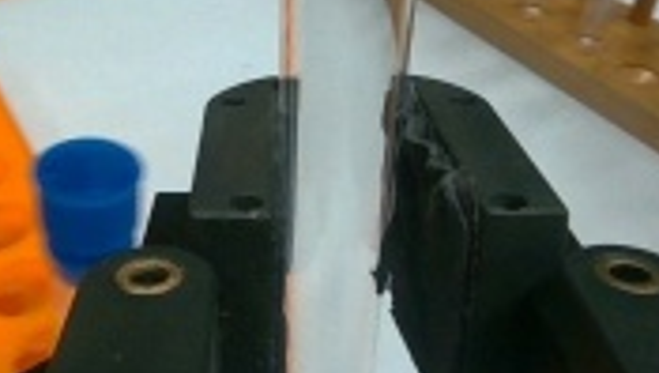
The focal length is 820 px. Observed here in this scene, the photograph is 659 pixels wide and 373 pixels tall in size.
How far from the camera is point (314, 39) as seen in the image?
0.073 metres

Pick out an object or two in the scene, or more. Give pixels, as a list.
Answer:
- clear test tube [333,291]

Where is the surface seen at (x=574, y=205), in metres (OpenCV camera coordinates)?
(0.088, 0.006, 0.306)

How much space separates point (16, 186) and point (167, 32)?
172 millimetres

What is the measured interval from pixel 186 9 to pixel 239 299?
0.326 metres

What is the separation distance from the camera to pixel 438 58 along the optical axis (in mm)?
375

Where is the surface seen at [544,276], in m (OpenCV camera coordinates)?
(0.019, 0.008, 0.077)

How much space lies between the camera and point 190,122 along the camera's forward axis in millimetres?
321

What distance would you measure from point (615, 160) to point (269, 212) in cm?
27.7

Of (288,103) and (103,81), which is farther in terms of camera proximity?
(103,81)

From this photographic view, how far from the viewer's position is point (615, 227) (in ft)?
0.983

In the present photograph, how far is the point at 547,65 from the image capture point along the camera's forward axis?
14.35 inches

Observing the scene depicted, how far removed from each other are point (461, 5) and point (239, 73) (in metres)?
0.118

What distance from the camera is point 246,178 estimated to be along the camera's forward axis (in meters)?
0.083

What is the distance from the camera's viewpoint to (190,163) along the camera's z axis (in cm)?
30.1

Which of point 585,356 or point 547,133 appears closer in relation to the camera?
point 585,356

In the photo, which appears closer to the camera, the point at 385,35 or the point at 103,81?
the point at 385,35

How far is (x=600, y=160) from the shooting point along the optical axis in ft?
1.076
